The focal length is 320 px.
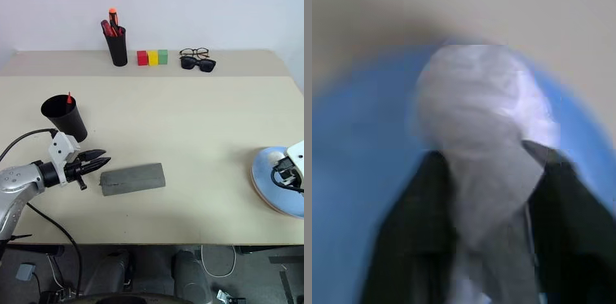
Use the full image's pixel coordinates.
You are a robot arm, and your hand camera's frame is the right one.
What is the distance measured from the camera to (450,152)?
8.0cm

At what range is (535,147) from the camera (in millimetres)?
78

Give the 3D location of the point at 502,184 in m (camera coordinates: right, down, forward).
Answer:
(0.009, 0.007, 0.071)

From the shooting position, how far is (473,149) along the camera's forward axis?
7.7cm

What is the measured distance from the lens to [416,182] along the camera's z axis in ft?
0.228

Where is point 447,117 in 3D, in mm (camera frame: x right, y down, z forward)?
(-4, -9, 85)

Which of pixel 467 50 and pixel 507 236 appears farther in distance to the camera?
pixel 467 50

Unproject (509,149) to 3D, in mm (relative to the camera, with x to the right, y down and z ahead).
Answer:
(10, -1, 75)

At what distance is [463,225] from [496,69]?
47 millimetres

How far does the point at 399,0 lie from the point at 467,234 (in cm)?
13.1

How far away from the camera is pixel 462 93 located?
88 millimetres

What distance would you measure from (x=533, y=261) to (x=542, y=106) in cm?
5.8

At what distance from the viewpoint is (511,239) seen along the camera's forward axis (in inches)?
2.77

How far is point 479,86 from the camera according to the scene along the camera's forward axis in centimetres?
8.9

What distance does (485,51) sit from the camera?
0.098 metres

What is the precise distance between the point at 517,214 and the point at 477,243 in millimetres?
11

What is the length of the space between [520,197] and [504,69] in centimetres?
4.2

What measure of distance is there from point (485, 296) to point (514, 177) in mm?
28

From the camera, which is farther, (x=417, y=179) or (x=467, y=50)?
(x=467, y=50)

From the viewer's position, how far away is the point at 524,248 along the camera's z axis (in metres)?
0.070
